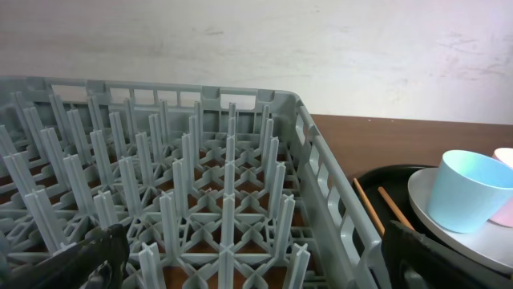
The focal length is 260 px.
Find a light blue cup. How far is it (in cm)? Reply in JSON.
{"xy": [473, 188], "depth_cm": 28.5}
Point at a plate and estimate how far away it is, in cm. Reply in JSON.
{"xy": [485, 245], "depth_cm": 31.3}
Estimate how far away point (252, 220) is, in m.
0.31
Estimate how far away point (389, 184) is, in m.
0.41
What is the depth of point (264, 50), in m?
0.56
